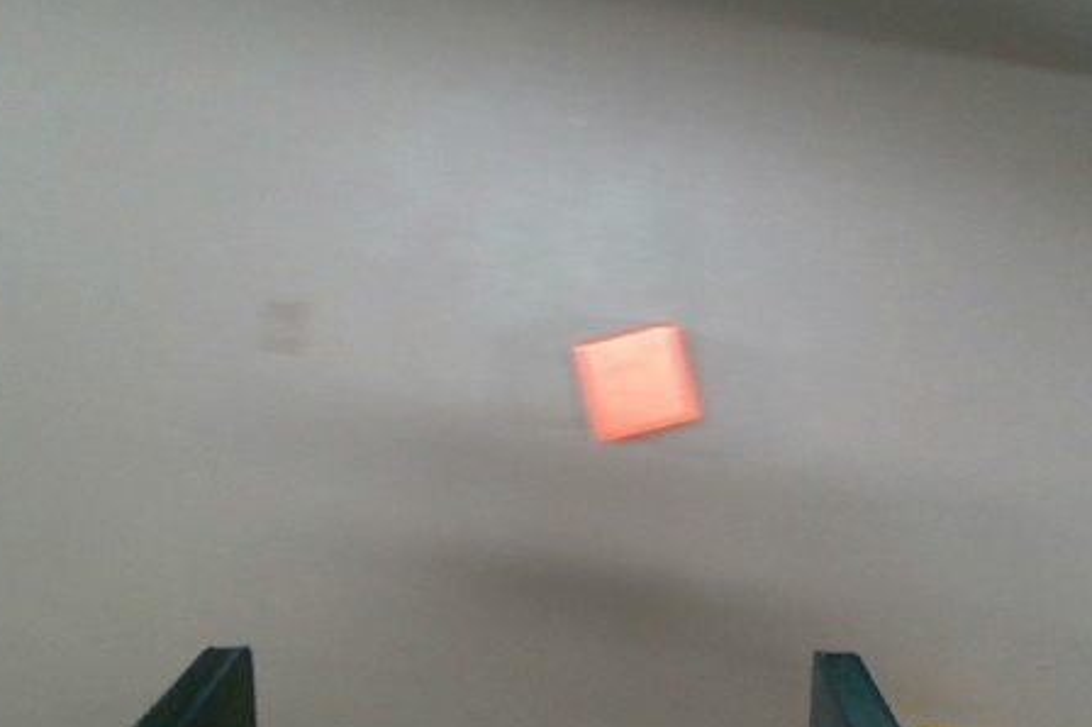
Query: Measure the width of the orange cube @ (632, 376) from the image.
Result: 2.1 inches
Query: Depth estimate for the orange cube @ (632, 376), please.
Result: 18.3 inches
